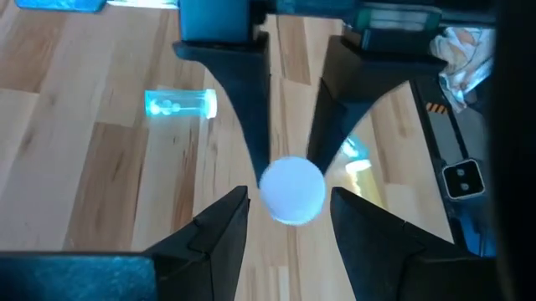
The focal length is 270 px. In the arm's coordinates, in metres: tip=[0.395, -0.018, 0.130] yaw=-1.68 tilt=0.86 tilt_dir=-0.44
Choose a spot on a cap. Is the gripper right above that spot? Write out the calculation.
Cap: at (291, 191)
Going straight down, the gripper lands at: (294, 200)
Gap right in the image ≈ -0.005 m
Gap up in the image ≈ 0.000 m
Image right, in the arm's axes = (cos(yaw), sin(yaw)) = (cos(-1.68), sin(-1.68)) = (-0.109, -0.994)
Image up, in the arm's axes = (-sin(yaw), cos(yaw)) = (0.994, -0.109)
Move = gap right × image right + gap up × image up = -0.005 × (-0.109, -0.994) + 0.000 × (0.994, -0.109) = (0.001, 0.005) m
Goal = tip + move = (0.395, -0.018) + (0.001, 0.005) = (0.396, -0.013) m
Distance to move = √(0.001² + 0.005²) = 0.005 m
Lined up (within 0.02 m)? 0.005 < 0.02, so yes
